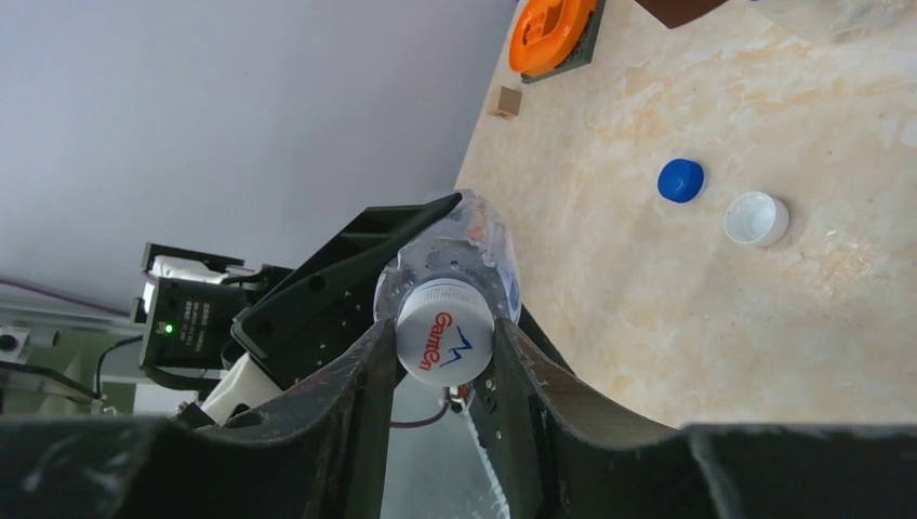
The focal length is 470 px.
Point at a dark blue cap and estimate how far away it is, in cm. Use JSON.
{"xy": [680, 180], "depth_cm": 32.3}
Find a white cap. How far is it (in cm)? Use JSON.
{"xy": [443, 344], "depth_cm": 14.6}
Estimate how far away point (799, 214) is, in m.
0.258
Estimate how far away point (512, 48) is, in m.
0.573
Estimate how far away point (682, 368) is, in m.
0.310
